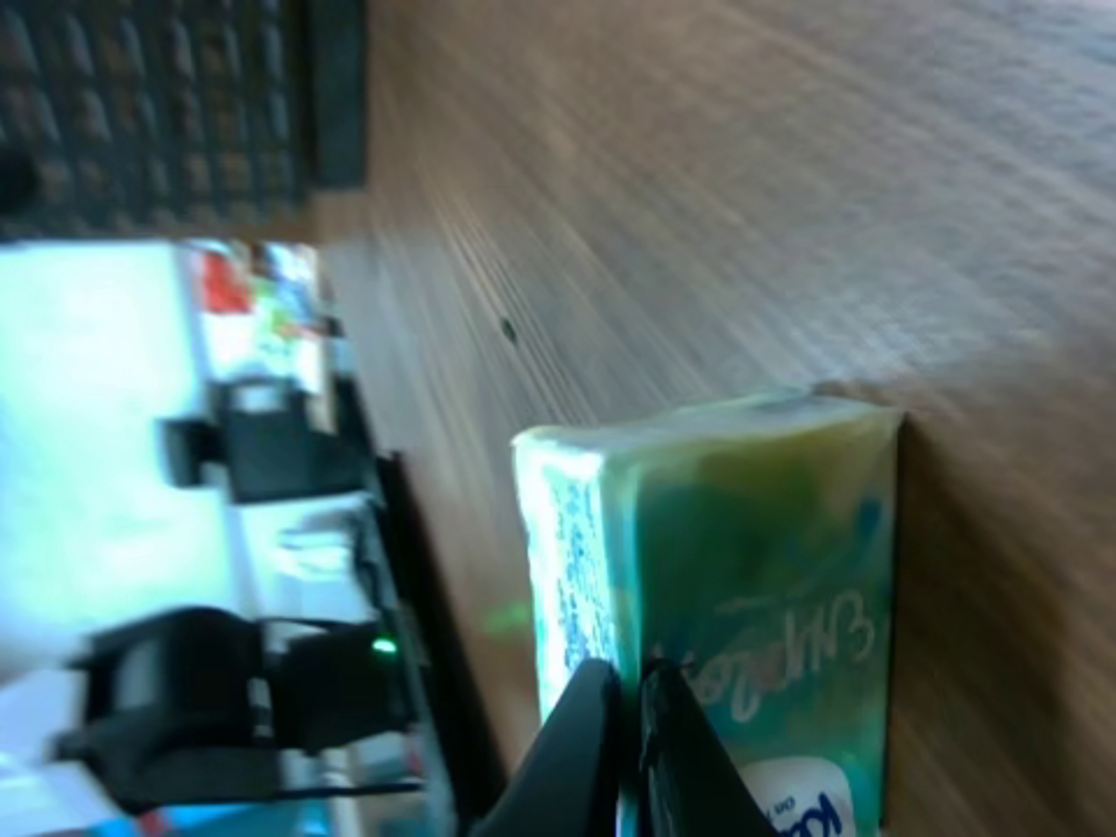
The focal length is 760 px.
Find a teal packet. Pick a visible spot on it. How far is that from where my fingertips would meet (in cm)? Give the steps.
Where the fingertips would meet: pixel (628, 694), depth ≈ 9.5 cm
Teal packet: pixel (712, 510), depth ≈ 9.2 cm
Ahead = object depth - fingertip depth = 9.2 - 9.5 = -0.3 cm
Right of the fingertips ≈ 1.0 cm
Down from the fingertips ≈ -2.4 cm
Straight-line distance = sqrt(ahead^2 + right^2 + down^2) = sqrt((-0.3)^2 + 1.0^2 + (-2.4)^2) = 2.6 cm
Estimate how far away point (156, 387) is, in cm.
253.7
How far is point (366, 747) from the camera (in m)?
0.366
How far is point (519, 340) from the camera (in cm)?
25.2
